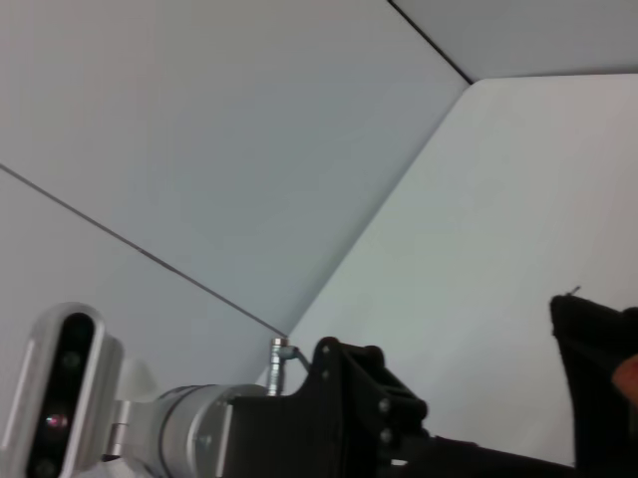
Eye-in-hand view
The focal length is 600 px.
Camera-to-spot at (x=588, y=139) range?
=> 21.1 inches
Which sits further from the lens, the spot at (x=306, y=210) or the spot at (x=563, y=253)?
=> The spot at (x=306, y=210)
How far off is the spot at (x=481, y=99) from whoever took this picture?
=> 28.5 inches
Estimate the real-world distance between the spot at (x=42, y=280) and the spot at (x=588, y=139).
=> 22.3 inches
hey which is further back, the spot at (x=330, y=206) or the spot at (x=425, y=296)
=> The spot at (x=330, y=206)
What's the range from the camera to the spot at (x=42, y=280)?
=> 25.9 inches
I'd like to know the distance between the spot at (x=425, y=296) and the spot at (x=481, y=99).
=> 10.8 inches
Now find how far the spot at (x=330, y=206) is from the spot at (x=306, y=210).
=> 1.3 inches
